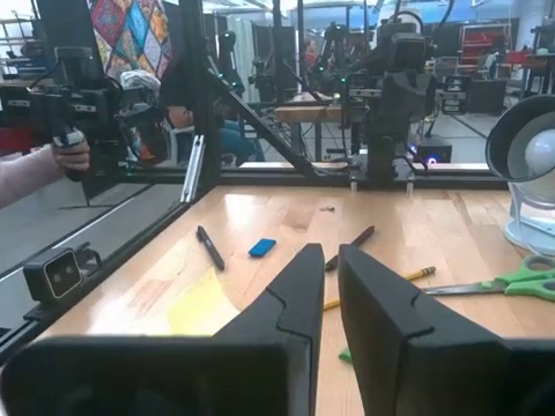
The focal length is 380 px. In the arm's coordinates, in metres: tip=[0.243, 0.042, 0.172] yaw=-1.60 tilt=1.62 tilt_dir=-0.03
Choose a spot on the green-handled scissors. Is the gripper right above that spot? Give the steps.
Green-handled scissors: pixel (540, 281)
Spot straight below the gripper: below the picture
Error right in the picture ~ 0.252 m
Error up in the picture ~ 0.262 m
Picture right, in the arm's axes = (cos(yaw), sin(yaw)) = (cos(-1.60), sin(-1.60)) = (-0.029, -1.000)
Picture up, in the arm's axes = (-sin(yaw), cos(yaw)) = (1.000, -0.029)
Move = error right * picture right + error up * picture up = 0.252 * (-0.029, -1.000) + 0.262 * (1.000, -0.029) = (0.255, -0.260) m
New position = tip + move = (0.243, 0.042) + (0.255, -0.260) = (0.498, -0.218) m
Distance to move = sqrt(0.255**2 + (-0.260)**2) = 0.364 m
Lined up (within 0.02 m)? 0.364 >= 0.02, so no
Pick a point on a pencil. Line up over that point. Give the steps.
Pencil: pixel (429, 270)
Spot straight below the gripper: below the picture
Error right in the picture ~ 0.143 m
Error up in the picture ~ 0.300 m
Picture right, in the arm's axes = (cos(yaw), sin(yaw)) = (cos(-1.60), sin(-1.60)) = (-0.029, -1.000)
Picture up, in the arm's axes = (-sin(yaw), cos(yaw)) = (1.000, -0.029)
Move = error right * picture right + error up * picture up = 0.143 * (-0.029, -1.000) + 0.300 * (1.000, -0.029) = (0.296, -0.152) m
New position = tip + move = (0.243, 0.042) + (0.296, -0.152) = (0.539, -0.110) m
Distance to move = sqrt(0.296**2 + (-0.152)**2) = 0.333 m
Lined up already (within 0.02 m)? 0.333 >= 0.02, so no
